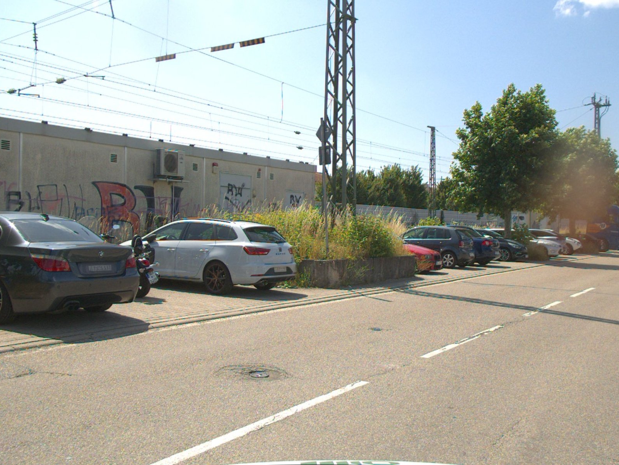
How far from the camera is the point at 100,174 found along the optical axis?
16.9 meters

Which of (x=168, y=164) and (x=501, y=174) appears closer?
(x=168, y=164)

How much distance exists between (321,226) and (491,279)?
5.71 m

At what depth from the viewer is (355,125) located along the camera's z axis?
1714cm

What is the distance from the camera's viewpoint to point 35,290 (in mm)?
7893

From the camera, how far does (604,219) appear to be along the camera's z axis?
167 ft

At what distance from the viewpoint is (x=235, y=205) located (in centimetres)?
2117

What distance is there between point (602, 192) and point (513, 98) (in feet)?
53.7

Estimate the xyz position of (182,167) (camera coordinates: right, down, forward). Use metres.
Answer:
(-3.77, -1.84, 18.48)

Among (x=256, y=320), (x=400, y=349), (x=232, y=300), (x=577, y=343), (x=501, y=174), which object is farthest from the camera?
(x=501, y=174)

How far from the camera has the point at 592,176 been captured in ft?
143

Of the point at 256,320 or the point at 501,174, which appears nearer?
the point at 256,320

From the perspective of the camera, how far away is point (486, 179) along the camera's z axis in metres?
32.1

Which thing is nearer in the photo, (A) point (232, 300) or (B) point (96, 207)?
(A) point (232, 300)

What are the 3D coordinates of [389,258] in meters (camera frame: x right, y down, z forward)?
(2.11, 0.65, 16.47)

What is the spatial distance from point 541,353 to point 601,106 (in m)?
61.6

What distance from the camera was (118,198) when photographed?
57.0 ft

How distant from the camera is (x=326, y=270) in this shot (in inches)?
568

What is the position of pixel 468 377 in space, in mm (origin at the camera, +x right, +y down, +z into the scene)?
(1684, 1462, 6607)

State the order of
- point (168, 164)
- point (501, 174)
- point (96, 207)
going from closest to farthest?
1. point (96, 207)
2. point (168, 164)
3. point (501, 174)

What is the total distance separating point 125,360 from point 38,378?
1021 millimetres

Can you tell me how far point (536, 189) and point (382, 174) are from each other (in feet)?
149

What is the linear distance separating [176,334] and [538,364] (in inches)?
182
